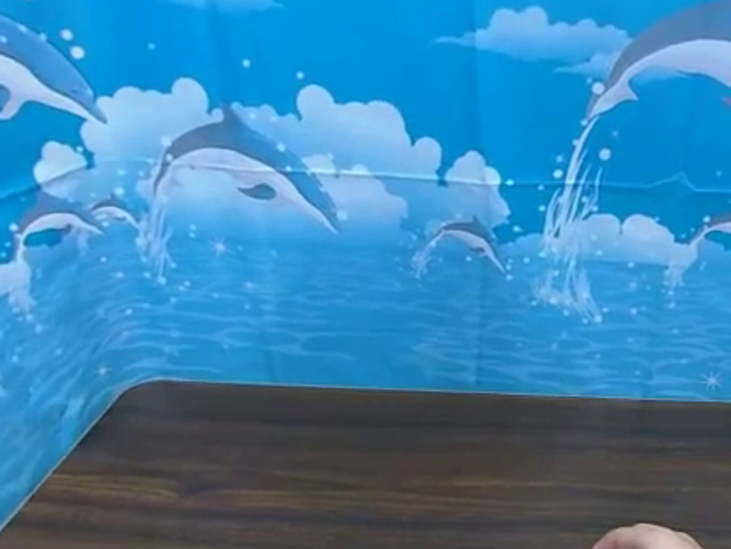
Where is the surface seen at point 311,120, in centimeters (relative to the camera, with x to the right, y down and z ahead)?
(-4.0, -13.4, 65.2)

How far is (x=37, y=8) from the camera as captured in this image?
64.7 centimetres

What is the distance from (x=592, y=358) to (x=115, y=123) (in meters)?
0.461

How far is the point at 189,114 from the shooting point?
681 mm

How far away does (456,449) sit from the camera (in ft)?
2.303

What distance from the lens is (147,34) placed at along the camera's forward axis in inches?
25.85

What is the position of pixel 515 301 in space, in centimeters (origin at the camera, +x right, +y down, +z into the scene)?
(13.0, 2.6, 69.0)

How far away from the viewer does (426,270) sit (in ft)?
2.300

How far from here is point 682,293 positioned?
649 millimetres

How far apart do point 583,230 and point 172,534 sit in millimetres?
415

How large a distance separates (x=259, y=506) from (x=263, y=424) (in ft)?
0.497

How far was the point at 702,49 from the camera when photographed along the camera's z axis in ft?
1.756

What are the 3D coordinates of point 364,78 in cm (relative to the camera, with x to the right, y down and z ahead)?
(0.1, -16.4, 61.9)

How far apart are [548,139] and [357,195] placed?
16.8 cm

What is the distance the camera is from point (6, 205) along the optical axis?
0.680 meters

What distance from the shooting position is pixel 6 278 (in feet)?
2.252

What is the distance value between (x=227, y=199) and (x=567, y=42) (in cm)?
32.0
